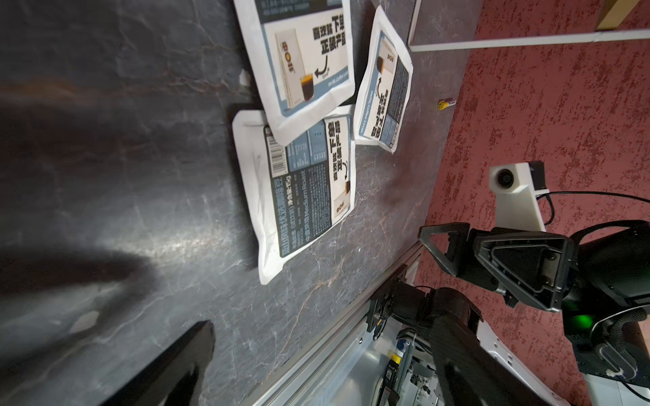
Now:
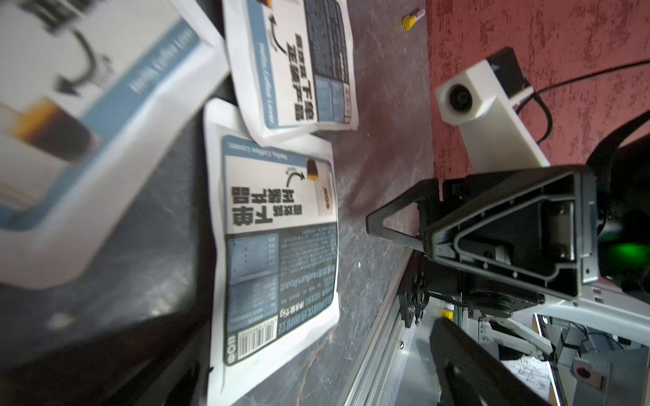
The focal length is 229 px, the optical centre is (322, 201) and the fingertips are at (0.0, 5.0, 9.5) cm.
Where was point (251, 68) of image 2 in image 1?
[363, 101]
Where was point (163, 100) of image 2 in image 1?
[330, 94]
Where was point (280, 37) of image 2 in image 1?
[380, 89]
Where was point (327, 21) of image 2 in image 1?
[401, 84]
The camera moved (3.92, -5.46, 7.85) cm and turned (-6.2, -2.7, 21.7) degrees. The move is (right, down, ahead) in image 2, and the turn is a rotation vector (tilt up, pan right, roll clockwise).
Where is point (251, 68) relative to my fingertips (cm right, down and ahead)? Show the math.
Same point in image 1: (363, 101)
Lens distortion: small
Without the rotation = (363, 101) rotated by (6.2, 2.7, -21.7) degrees = (329, 59)
Disparity in x = 329 − 251 = 78 px
Pixels from centre = 329 − 322 = 7 px
Depth = (focal length × move right − pixels from centre × move ahead) / disparity = (229 × 3.92 − 7 × 7.85) / 78 = (897.68 − 54.95) / 78 = 842.73 / 78 = 10.8 cm
Right of the camera ≈ -3.4 cm
Down from the camera ≈ -5.9 cm
From the fingertips = (right, down, depth) − fingertips = (-3.4, -5.9, 10.8) − (0.0, 5.0, 9.5) = (-3.4, -10.9, 1.3) cm
If I closed now, would that point be between the fingertips? no
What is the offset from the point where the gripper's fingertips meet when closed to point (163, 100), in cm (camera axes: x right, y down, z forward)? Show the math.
Same point in image 1: (330, 94)
Lens distortion: small
Without the rotation = (330, 94) rotated by (6.2, 2.7, -21.7) degrees = (294, 66)
Disparity in x = 294 − 163 = 131 px
Pixels from centre = 294 − 322 = -28 px
Depth = (focal length × move right − pixels from centre × move ahead) / disparity = (229 × 3.92 − (-28) × 7.85) / 131 = (897.68 − (-219.8)) / 131 = 1117.48 / 131 = 8.5 cm
Right of the camera ≈ -6.0 cm
Down from the camera ≈ -3.5 cm
From the fingertips = (right, down, depth) − fingertips = (-6.0, -3.5, 8.5) − (0.0, 5.0, 9.5) = (-6.0, -8.5, -1.0) cm
If I closed now, would that point be between the fingertips? no
